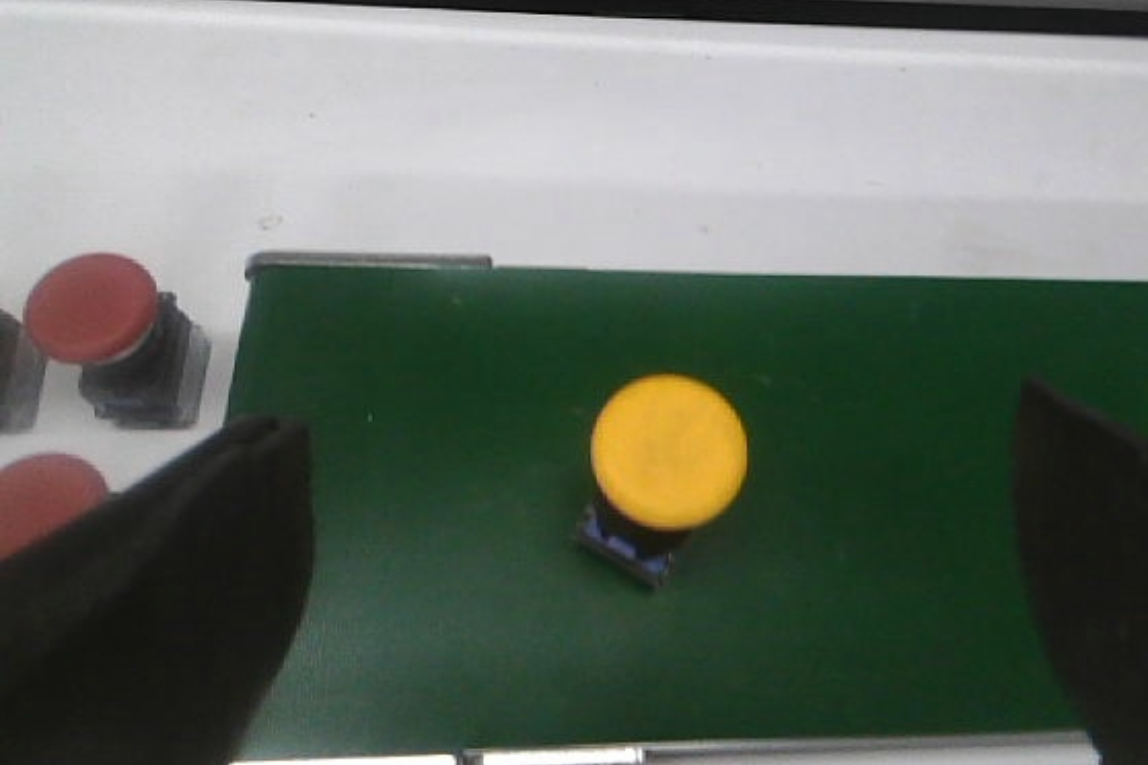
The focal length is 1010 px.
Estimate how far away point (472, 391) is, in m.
0.324
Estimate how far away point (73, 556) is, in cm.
8.0
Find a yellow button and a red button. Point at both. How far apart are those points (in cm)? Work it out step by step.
Yellow button: at (669, 449), depth ≈ 25.2 cm
Red button: at (93, 305), depth ≈ 31.7 cm
Offset across the image ≈ 18.1 cm
Depth offset = 31.7 − 25.2 = 6.5 cm
Total distance = √(offset across the image² + depth offset²) = √(18.1² + 6.5²) = 19.2 cm
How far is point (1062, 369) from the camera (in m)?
0.351
